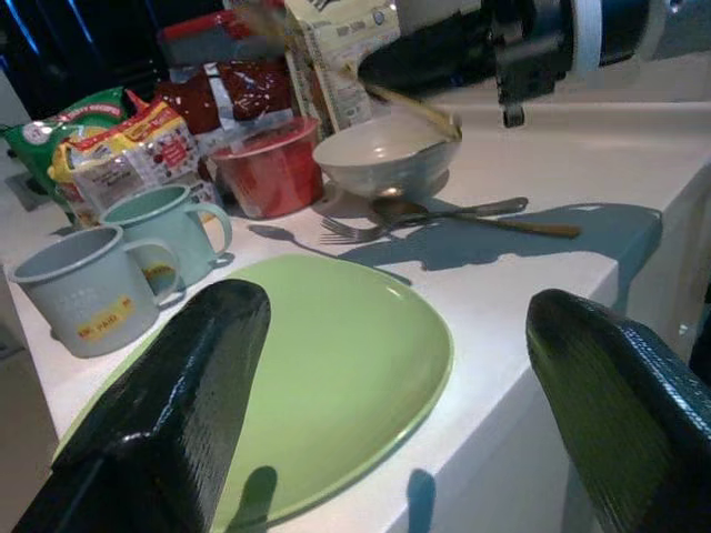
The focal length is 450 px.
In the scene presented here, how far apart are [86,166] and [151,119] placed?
93 millimetres

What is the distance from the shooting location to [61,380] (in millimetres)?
329

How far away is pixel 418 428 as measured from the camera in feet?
0.748

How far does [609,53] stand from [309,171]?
1.072ft

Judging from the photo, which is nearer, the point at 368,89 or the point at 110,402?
the point at 110,402

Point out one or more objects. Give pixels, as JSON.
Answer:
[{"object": "white bowl", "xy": [382, 154]}]

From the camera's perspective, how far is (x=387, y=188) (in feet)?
1.385

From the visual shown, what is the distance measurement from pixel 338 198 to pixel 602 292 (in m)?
0.299

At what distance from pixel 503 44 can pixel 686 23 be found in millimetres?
84

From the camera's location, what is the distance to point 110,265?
333 mm

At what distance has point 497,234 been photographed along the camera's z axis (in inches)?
14.45

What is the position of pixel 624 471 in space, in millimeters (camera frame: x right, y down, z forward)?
(40, 31, 68)

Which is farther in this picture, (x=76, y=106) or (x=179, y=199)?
(x=76, y=106)

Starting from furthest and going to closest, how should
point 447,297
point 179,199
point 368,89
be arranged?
point 179,199, point 447,297, point 368,89

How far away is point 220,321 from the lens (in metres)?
0.077

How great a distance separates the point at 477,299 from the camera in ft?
1.002

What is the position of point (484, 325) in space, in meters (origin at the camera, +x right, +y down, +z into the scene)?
(0.078, 0.039, 0.282)

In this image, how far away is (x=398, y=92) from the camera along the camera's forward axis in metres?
0.257
